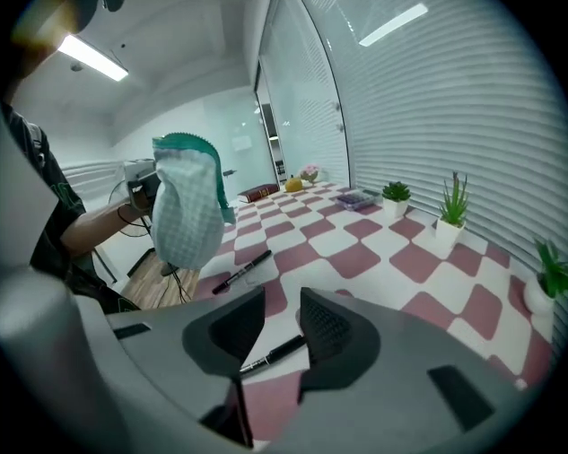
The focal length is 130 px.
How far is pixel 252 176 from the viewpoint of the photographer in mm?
2206

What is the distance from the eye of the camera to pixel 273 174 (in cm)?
233.6

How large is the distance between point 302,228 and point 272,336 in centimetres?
26.1

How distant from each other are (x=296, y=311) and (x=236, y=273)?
0.14 meters

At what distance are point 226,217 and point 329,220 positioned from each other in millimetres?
269

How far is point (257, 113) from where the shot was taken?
1.86 metres

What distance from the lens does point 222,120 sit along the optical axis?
1.76m

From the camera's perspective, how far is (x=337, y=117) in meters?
0.47

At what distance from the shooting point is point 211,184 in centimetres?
12.4

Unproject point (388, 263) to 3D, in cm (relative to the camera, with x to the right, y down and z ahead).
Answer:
(17.5, 6.2, 19.1)

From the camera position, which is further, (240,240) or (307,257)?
(240,240)

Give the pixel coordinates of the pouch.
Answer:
[186,216]

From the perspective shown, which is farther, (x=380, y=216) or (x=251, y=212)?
(x=251, y=212)

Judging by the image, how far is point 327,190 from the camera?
0.60 meters

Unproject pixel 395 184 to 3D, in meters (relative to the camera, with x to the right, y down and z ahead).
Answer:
(0.283, -0.106, 0.279)

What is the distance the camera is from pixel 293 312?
0.17 meters

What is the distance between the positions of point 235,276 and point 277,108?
153.8cm

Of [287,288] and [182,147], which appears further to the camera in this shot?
[287,288]
